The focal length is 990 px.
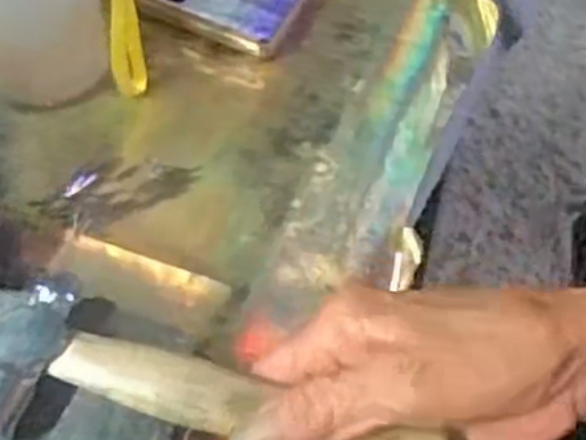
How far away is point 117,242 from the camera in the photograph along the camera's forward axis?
44.1 cm

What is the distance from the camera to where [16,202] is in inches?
17.86

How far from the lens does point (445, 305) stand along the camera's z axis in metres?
0.31

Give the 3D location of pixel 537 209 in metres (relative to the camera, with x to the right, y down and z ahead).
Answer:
(0.293, -0.013, 1.190)

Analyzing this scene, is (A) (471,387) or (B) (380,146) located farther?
(B) (380,146)

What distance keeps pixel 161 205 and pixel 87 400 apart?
143 mm

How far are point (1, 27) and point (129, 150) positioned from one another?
80 mm

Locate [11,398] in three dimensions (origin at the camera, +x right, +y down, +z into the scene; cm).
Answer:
(-9.0, 5.7, 31.9)

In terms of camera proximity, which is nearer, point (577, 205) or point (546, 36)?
point (577, 205)

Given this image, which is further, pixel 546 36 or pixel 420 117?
pixel 546 36

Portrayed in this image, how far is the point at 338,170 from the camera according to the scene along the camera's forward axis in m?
0.47

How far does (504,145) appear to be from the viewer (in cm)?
121.5

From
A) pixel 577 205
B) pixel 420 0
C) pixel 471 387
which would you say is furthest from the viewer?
pixel 577 205

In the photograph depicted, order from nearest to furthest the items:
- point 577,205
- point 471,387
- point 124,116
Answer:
point 471,387, point 124,116, point 577,205

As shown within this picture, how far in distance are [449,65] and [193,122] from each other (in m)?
0.15

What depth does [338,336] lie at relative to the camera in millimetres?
315

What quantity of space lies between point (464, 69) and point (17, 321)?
12.17 inches

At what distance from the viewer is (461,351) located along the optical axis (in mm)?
290

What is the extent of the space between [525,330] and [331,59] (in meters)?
0.25

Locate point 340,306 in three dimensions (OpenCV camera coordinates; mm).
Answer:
(15, 28, 318)

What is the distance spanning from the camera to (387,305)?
1.025 feet

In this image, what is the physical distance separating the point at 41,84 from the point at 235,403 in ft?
0.74

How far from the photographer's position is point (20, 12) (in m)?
0.45
